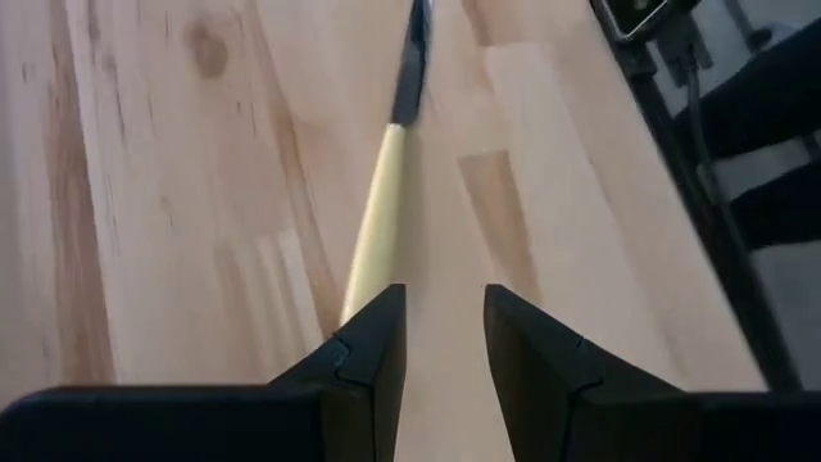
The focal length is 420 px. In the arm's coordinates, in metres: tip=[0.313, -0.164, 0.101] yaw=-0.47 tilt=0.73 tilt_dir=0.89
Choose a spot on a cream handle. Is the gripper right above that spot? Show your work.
Cream handle: pixel (373, 220)
Where the gripper would land: (400, 346)
Error right in the image: about -0.015 m
Error up in the image: about 0.058 m
Image right, in the arm's axes = (cos(yaw), sin(yaw)) = (cos(-0.47), sin(-0.47)) = (0.892, -0.453)
Image up, in the arm's axes = (-sin(yaw), cos(yaw)) = (0.453, 0.892)
Move = error right * image right + error up * image up = -0.015 * (0.892, -0.453) + 0.058 * (0.453, 0.892) = (0.013, 0.059) m
Target = tip + move = (0.313, -0.164) + (0.013, 0.059) = (0.326, -0.105) m
Length of the move = sqrt(0.013^2 + 0.059^2) = 0.060 m
Lined up (within 0.02 m)? 0.060 >= 0.02, so no
